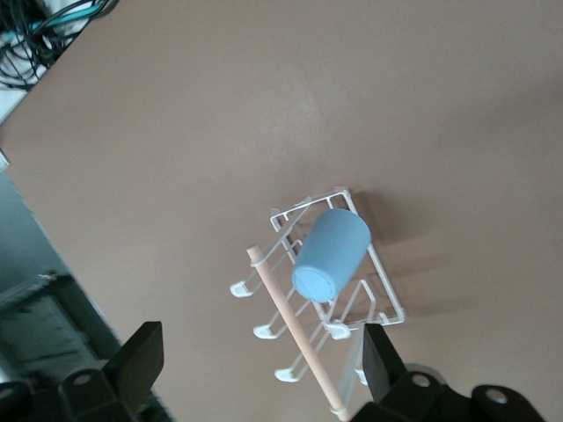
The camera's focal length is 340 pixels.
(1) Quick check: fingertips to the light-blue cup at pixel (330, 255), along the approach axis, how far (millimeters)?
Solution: About 212 millimeters.
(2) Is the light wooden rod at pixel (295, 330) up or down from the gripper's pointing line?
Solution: Down.
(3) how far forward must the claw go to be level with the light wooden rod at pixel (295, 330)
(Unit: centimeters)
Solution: About 21.9 centimeters.
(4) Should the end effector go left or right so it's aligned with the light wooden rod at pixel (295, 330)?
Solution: Right.
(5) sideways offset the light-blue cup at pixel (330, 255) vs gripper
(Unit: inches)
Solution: 2.4 inches to the right.
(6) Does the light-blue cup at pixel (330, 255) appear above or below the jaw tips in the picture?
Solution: Above.
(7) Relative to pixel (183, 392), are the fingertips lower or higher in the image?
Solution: Higher.
